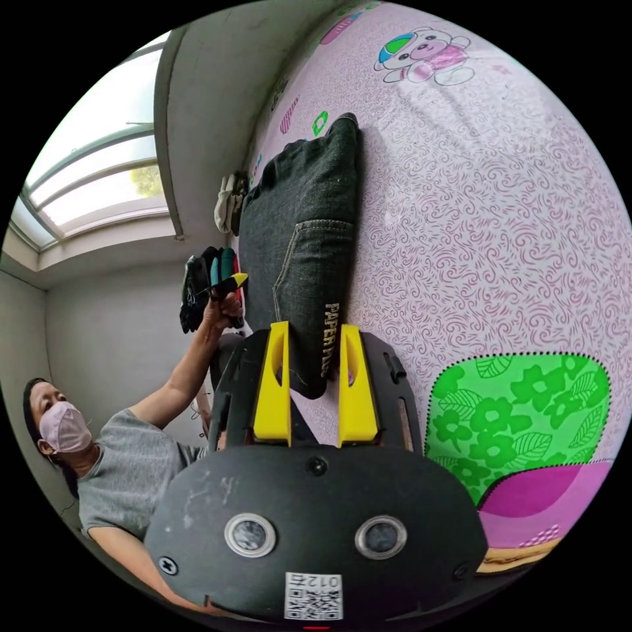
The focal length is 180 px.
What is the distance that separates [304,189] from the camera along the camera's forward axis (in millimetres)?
150

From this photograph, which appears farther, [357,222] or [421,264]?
[357,222]

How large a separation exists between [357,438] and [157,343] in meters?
2.261

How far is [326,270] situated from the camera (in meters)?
0.151

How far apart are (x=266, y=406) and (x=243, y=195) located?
79.0 centimetres

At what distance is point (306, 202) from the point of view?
0.144 metres

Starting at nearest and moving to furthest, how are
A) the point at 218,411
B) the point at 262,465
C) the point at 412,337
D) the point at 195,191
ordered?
the point at 262,465, the point at 218,411, the point at 412,337, the point at 195,191

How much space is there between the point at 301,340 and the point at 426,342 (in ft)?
0.348

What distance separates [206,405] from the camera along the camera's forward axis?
139.9 centimetres

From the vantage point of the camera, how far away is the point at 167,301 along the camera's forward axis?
1615 millimetres

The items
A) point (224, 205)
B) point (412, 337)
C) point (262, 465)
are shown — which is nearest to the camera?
point (262, 465)

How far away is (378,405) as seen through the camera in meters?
0.069

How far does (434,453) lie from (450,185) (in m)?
0.187

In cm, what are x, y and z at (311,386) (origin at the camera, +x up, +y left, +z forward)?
(-6.8, 0.5, 18.4)

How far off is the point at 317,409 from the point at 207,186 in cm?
125.7

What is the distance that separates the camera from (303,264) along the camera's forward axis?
0.158 meters

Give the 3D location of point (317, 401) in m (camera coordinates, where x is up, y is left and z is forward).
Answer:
(-0.118, -0.002, 0.258)

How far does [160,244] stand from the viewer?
4.027 feet

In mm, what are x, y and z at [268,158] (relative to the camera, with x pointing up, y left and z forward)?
(428, 124, 360)

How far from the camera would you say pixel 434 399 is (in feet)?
0.350

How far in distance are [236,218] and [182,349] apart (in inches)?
65.23

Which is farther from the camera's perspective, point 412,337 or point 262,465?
point 412,337

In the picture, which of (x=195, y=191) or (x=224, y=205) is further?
(x=195, y=191)
